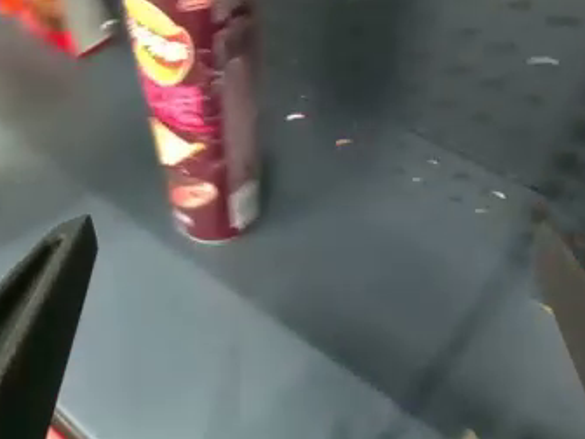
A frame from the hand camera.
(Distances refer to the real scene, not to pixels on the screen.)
[request] For the log: distance between the spot at (65, 434) and the spot at (310, 368)?
[reply] 15.8 centimeters.
[request] Taking depth into account, what's the distance between the spot at (275, 94) and the spot at (14, 46)?
[reply] 29.7 centimeters.
[request] Could you estimate how far the spot at (65, 434) is from the camera?
[reply] 34.0 centimeters.
[request] Calculate the distance from the spot at (206, 321) to the spot at (450, 124).
[reply] 22.3 centimeters.
[request] Work out how far the spot at (450, 124) is from the camera's viewpoint.
[reply] 41.6 centimeters.
